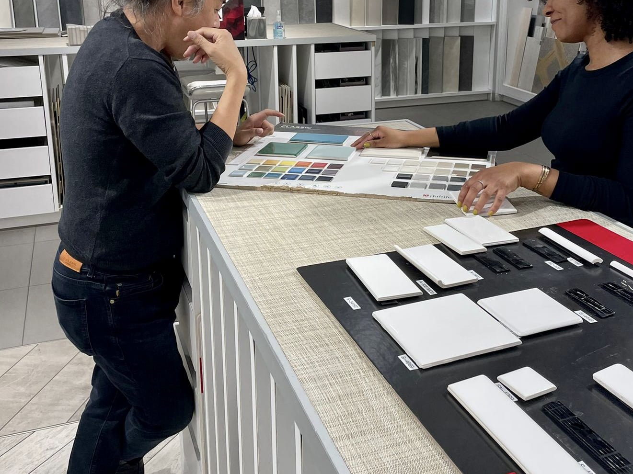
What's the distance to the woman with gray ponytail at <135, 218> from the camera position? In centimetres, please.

249.8 cm, roughly.

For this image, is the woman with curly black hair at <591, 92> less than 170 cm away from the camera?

no

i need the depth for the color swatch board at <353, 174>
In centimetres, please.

It's 269.0 cm away.

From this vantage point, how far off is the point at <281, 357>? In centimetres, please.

191.3 cm, roughly.

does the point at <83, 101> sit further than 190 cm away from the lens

yes

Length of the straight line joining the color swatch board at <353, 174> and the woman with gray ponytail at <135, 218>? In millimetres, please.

Looks like 528 mm.

